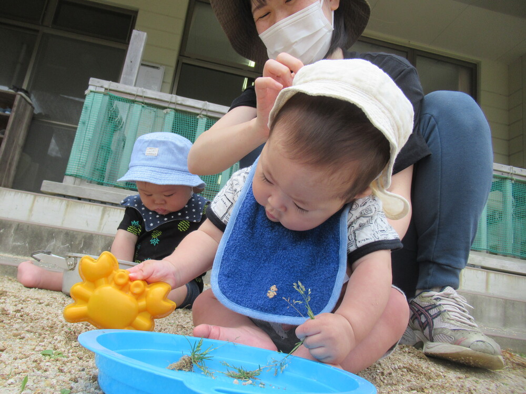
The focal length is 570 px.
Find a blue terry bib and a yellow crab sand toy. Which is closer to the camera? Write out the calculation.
Blue terry bib: at (277, 263), depth ≈ 84.3 cm
Yellow crab sand toy: at (116, 297), depth ≈ 67.7 cm
Depths: 67.7 < 84.3
Closer to the camera: yellow crab sand toy
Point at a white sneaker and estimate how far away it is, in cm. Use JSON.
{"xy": [449, 330], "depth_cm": 90.5}
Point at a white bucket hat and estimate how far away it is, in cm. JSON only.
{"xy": [370, 101], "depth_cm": 69.9}
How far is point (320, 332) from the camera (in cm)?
65.9
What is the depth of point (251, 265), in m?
0.85
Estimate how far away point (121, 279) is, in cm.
69.2
